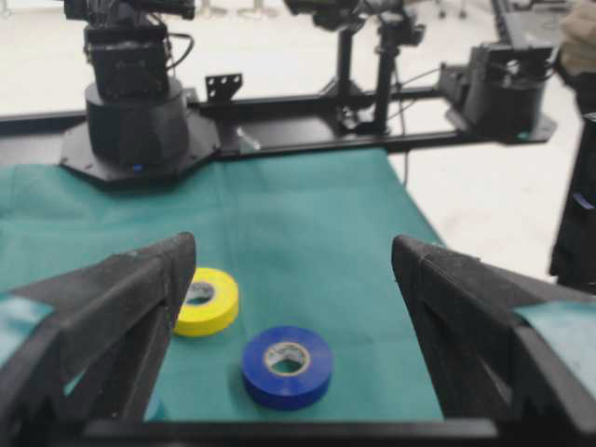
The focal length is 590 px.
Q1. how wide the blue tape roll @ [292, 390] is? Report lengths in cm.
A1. ~7.4 cm

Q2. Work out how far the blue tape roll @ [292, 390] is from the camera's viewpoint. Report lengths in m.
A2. ~0.470 m

